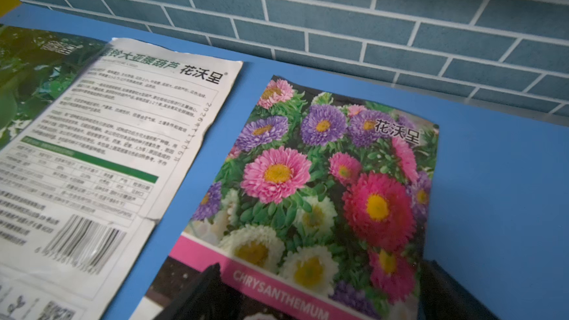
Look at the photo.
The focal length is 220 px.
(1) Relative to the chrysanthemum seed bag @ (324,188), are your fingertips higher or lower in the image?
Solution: lower
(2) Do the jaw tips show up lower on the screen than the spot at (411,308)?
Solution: no
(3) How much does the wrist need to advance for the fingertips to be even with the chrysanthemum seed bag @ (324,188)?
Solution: approx. 3.4 cm
